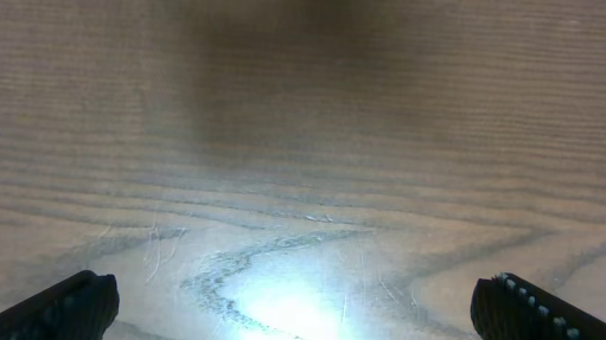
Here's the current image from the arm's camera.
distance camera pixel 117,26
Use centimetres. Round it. 21
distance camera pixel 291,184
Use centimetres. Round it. 23
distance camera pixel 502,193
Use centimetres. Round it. 24
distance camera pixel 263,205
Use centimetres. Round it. 23
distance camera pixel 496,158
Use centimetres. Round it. 24
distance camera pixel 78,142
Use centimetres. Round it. 22
